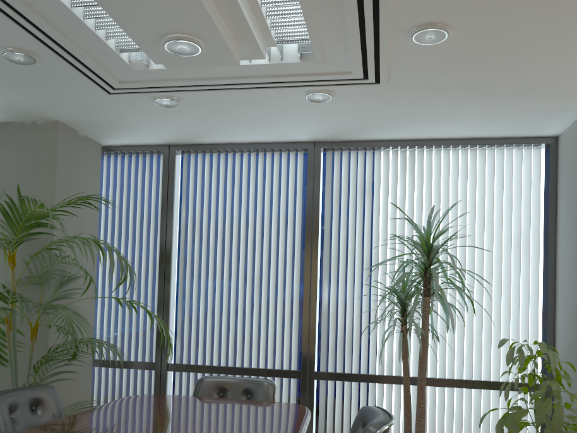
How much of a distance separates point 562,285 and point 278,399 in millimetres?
2830

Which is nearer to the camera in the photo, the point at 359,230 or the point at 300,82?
the point at 300,82

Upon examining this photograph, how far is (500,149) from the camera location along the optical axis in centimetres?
542

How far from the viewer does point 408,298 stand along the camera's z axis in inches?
179

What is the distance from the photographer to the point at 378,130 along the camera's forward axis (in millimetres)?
5220

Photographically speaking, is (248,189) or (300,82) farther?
(248,189)

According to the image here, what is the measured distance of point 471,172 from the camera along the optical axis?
5.44 m

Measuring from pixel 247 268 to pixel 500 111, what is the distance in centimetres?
275

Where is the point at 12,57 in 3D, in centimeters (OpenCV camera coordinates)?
(-182, -104, 378)

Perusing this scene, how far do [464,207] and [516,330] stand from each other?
1.25m

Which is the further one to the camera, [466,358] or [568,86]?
[466,358]

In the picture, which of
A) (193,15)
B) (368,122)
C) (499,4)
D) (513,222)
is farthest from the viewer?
(513,222)

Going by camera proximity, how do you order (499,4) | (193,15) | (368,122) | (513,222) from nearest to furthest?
(193,15) → (499,4) → (368,122) → (513,222)

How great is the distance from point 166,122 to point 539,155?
137 inches

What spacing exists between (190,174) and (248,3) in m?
3.03

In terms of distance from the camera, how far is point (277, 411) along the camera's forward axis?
11.5ft

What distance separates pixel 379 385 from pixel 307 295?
112 centimetres

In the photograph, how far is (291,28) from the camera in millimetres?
3384

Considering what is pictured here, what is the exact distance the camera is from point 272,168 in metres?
5.82

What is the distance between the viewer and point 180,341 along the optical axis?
5.64 meters

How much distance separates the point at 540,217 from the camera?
207 inches

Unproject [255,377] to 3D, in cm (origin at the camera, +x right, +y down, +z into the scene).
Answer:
(-33, 161, 546)

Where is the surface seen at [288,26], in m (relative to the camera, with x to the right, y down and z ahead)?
(0.00, -1.10, 3.39)
